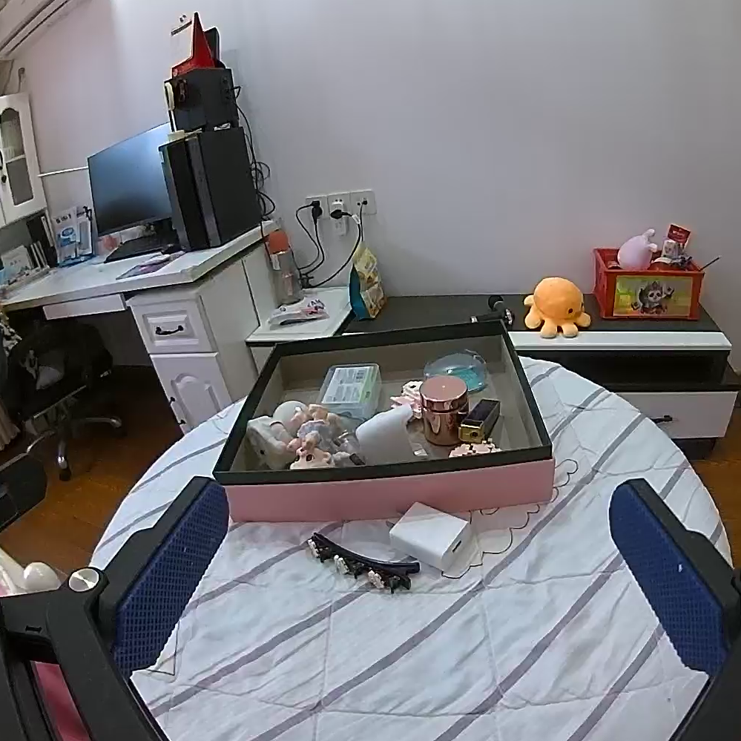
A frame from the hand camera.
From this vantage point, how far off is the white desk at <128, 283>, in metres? I'd say 1.192 metres.
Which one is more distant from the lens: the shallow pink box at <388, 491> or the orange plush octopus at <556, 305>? That would be the orange plush octopus.
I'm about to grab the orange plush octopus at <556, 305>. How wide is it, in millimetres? I'd put it at 169 millimetres.
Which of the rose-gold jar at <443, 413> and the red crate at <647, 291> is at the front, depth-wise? The rose-gold jar is in front.
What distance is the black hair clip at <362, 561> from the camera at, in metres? Looks like 0.315 metres.
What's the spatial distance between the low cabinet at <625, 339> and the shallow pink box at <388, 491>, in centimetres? It's about 104.3 centimetres.
